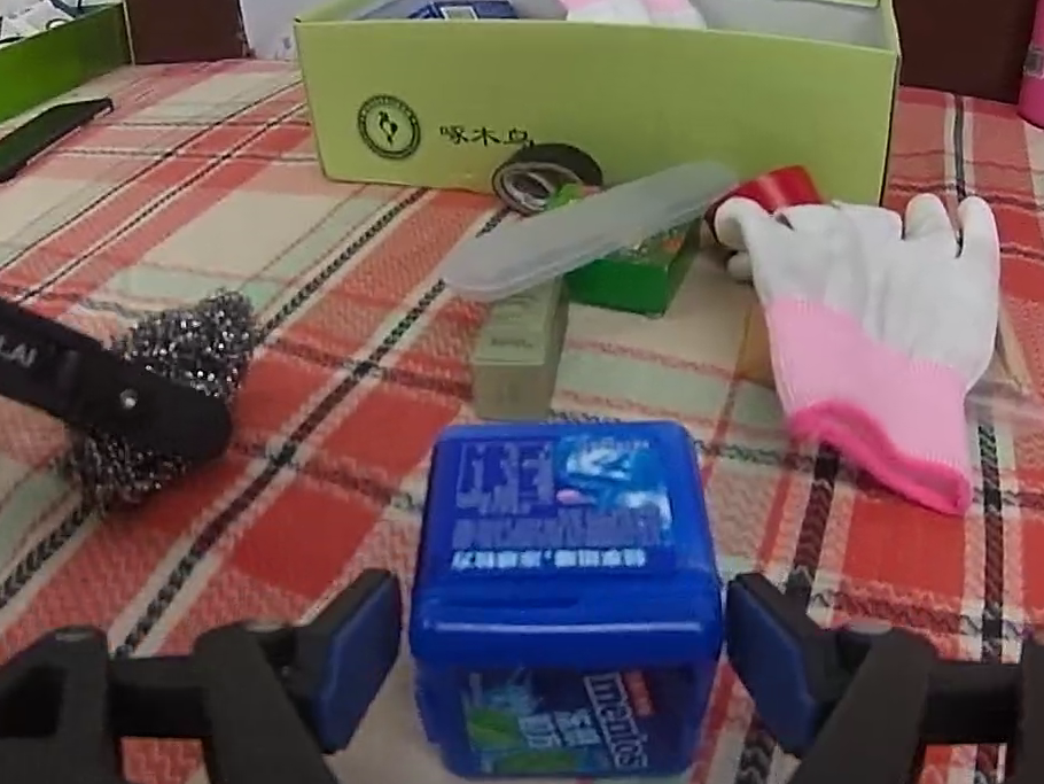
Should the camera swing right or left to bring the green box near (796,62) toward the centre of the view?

right

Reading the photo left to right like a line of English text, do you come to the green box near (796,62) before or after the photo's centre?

after

